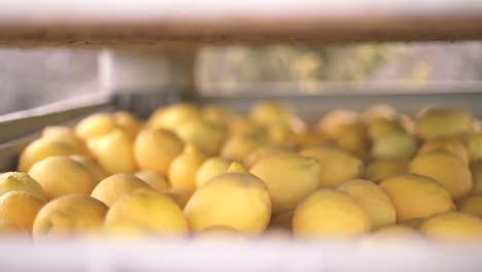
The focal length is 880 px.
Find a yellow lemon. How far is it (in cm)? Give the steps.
Position in the image: (230, 204)
Opposite edges: (184, 207), (270, 201)
Size in the image = √((270 − 184)² + (207 − 201)²) = 86 px
Real size ≈ 7.2 cm
Depth = focal length × real size ÷ size in the image = 880 × 7.2 ÷ 86 = 73.7 cm
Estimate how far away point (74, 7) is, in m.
0.67
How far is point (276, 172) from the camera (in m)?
0.81
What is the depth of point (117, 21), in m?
0.68
